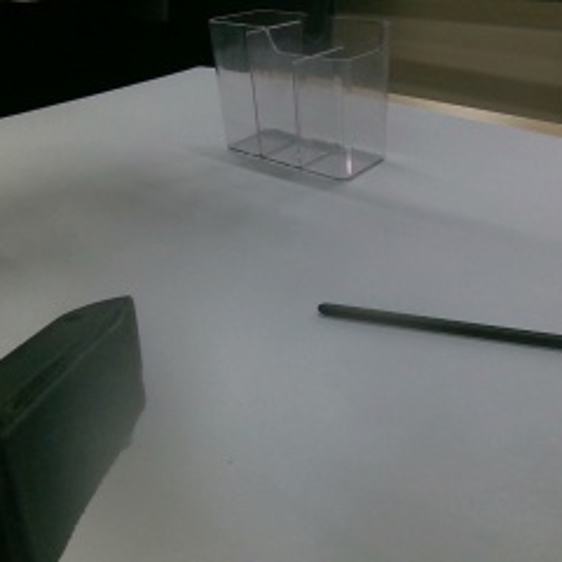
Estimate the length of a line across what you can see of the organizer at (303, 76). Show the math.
Physical size ≈ 13.0 cm
Edges: (220, 91), (384, 98)
Size in pixels = √((384 - 220)² + (98 - 91)²) = 164 px
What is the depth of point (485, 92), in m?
1.538
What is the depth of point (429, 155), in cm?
40.9
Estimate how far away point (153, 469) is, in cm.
18.1
